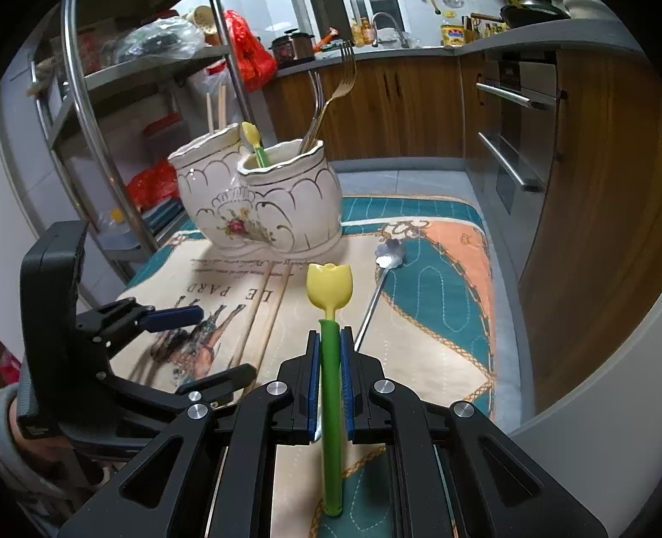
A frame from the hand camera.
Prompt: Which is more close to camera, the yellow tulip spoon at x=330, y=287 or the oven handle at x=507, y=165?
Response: yellow tulip spoon

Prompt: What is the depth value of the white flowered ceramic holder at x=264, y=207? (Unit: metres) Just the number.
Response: 0.204

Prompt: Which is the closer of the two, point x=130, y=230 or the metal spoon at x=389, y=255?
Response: metal spoon at x=389, y=255

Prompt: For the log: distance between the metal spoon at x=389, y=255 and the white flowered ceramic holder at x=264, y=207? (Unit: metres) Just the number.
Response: 0.113

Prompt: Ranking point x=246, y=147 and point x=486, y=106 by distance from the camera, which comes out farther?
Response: point x=486, y=106

